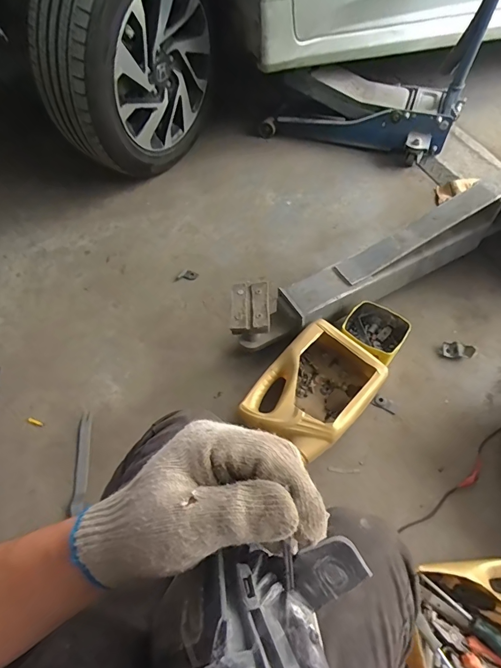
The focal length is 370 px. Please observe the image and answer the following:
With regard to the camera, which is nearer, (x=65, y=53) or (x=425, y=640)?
(x=425, y=640)

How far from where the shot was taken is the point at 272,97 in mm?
1416

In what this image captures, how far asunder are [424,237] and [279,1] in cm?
77.7

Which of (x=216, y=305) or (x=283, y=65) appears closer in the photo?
(x=216, y=305)

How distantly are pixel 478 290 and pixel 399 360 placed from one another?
1.086ft

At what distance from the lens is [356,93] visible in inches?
52.81

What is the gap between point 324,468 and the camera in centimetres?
78.3

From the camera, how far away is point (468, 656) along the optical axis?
23.11 inches

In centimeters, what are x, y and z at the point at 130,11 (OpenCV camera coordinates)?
(-29.7, -79.8, 92.4)

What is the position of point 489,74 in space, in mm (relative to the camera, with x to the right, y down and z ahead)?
(1042, -1132, 1632)

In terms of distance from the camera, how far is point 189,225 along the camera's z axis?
119.3 cm

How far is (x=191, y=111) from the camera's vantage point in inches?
50.90

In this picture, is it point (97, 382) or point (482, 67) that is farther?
point (482, 67)

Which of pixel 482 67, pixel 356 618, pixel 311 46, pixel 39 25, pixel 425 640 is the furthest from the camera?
pixel 482 67

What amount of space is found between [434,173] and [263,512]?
1.45 m

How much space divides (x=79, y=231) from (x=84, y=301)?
10.25 inches

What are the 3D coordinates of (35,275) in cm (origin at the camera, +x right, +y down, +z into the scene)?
(-64.6, -17.7, 112.5)

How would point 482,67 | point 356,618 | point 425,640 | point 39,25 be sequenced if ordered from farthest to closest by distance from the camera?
point 482,67, point 39,25, point 425,640, point 356,618

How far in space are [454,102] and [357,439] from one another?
1191 millimetres

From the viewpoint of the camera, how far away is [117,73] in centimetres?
97.1

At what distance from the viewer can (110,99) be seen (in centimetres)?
100.4

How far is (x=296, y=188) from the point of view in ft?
4.22

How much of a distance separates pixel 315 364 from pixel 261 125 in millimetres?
1024
